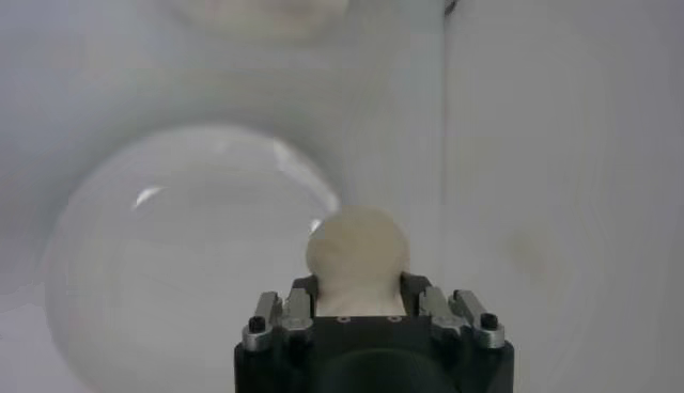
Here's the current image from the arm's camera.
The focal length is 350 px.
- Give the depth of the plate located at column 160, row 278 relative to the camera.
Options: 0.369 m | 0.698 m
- 0.369 m
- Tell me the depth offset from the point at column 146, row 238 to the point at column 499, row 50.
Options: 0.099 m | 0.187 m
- 0.099 m
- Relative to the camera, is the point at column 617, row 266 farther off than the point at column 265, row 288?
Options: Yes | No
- No
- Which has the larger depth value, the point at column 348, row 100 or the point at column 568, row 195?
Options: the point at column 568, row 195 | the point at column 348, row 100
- the point at column 348, row 100
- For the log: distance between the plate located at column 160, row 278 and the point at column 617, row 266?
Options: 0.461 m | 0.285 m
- 0.461 m
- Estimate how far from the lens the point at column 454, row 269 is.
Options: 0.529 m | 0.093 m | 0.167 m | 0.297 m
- 0.529 m
